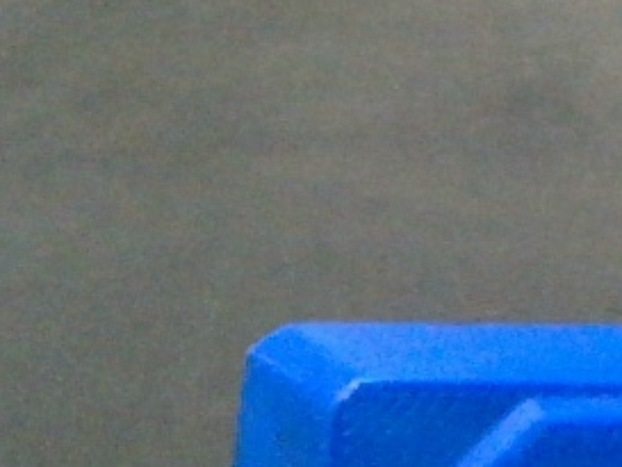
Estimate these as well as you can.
[INFO] depth reading for the surface at (101, 260): 53.4 cm
[INFO] depth reading for the surface at (108, 14): 91.8 cm
[INFO] depth reading for the surface at (602, 89): 72.4 cm
[INFO] depth reading for the surface at (64, 324): 48.4 cm
[INFO] depth reading for the surface at (372, 74): 76.2 cm
[INFO] depth reading for the surface at (541, 456): 6.3 cm
